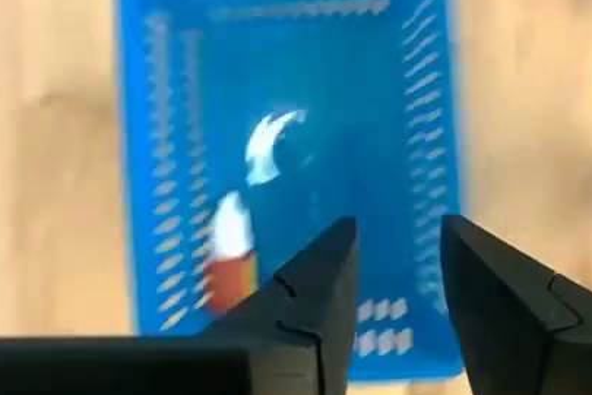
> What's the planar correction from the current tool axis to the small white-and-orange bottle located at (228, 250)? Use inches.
2.7 in to the left; 2.0 in down.
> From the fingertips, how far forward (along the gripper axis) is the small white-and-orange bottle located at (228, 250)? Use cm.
7.7 cm.
